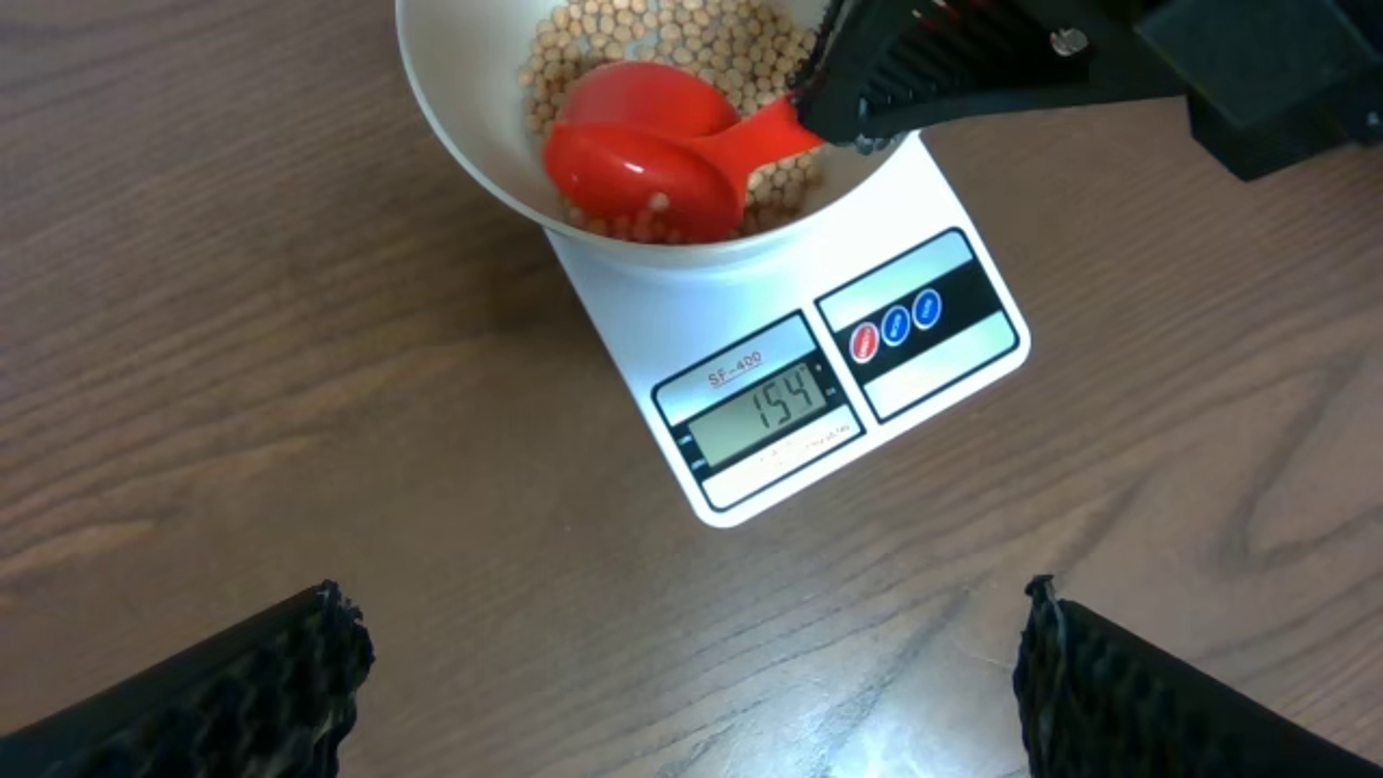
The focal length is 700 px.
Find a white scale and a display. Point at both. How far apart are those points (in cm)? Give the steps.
White scale: at (789, 357), depth ≈ 27.4 cm
Display: at (785, 400), depth ≈ 27.2 cm
Difference in the image plane ≈ 1.7 cm
Depth difference = 27.4 − 27.2 = 0.2 cm
Total distance = √(difference in the image plane² + depth difference²) = √(1.7² + 0.2²) = 1.7 cm
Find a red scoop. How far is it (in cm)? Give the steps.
Position in the image: (651, 148)
Edges: (663, 216), (699, 80)
Size in pixels = √((699 − 663)² + (216 − 80)²) = 141 px
Physical size ≈ 3.9 cm
Distance = focal length × physical size / size in pixels = 700 × 3.9 / 141 = 19.4 cm
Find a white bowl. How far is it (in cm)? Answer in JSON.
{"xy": [463, 35], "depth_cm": 22.2}
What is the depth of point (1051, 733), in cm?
9.2
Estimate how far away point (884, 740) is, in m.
0.27
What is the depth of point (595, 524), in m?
0.28
